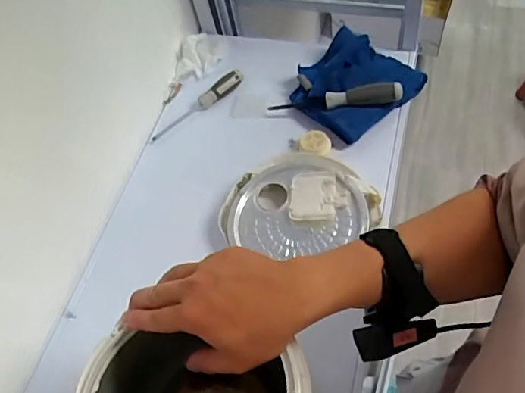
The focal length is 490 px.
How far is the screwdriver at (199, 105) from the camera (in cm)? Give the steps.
Opposite edges: (153, 142), (238, 70)
Physical span across the view ≈ 18.6 cm
Span in the image = sqrt((238 - 153)^2 + (142 - 70)^2) = 111 px
Distance = focal length * physical span / span in the image = 490 * 18.6 / 111 = 82.1 cm
